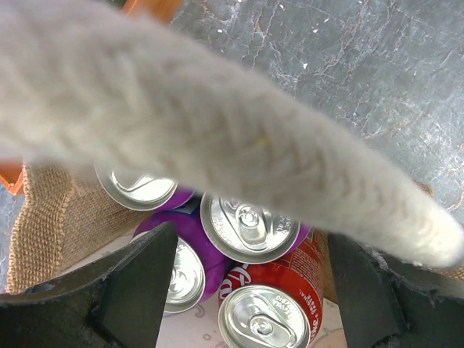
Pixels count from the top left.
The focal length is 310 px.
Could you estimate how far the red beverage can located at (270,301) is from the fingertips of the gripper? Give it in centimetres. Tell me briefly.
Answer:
It measures 4.9cm.
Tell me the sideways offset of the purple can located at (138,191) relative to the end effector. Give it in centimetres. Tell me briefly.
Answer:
Approximately 6.4cm to the left.
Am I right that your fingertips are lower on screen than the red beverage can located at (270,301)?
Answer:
No.
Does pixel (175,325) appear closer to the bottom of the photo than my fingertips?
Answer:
Yes.
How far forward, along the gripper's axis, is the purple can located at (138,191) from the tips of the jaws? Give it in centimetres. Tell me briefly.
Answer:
That'd be 2.8cm.
